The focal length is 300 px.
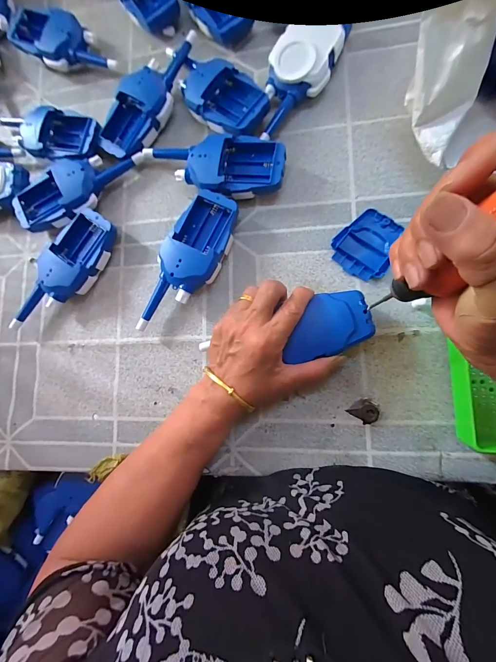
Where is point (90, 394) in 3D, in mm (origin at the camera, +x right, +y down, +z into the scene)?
(-182, 73, 344)

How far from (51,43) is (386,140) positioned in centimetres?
40.7

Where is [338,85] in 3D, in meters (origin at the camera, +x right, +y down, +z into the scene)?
(0.100, -0.271, 0.329)

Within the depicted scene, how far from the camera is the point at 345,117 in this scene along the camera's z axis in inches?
12.86

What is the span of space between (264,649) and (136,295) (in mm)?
317

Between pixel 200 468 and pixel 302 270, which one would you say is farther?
pixel 302 270

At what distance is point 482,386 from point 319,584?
0.195m

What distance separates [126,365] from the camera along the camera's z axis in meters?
0.342

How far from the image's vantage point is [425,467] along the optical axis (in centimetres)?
27.9

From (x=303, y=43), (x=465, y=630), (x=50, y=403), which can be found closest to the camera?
(x=465, y=630)

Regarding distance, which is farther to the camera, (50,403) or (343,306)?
(50,403)

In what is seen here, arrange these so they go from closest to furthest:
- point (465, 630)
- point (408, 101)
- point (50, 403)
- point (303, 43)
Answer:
point (465, 630) < point (408, 101) < point (303, 43) < point (50, 403)

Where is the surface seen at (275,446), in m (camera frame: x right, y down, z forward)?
(0.028, 0.118, 0.305)

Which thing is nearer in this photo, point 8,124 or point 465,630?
point 465,630

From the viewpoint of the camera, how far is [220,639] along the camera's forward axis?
6.07 inches

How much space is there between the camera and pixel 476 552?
0.568 ft

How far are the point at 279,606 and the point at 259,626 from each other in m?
0.014

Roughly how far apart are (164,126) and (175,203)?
0.094 meters

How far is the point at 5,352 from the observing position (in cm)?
36.7

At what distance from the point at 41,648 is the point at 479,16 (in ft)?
1.750

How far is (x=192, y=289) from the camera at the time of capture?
32.2 centimetres

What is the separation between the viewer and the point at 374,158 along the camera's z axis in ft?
1.044

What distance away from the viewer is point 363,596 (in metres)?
0.161
